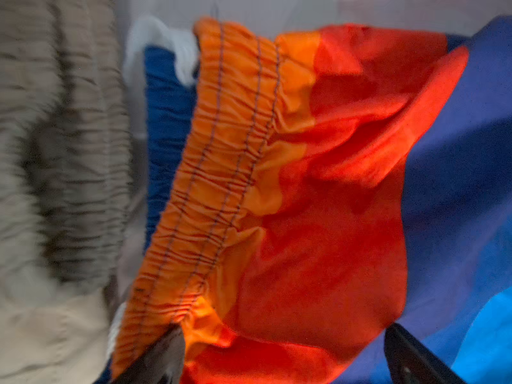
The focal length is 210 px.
Query: To lose sight of the beige shorts seen at (51, 166) as quickly as possible by panning, which way should the camera go, right or left?
A: left B: right
Result: B
Query: Which vertical edge of the frame is the closest one to the beige shorts seen at (51, 166), right or left?
A: right B: left
Result: B
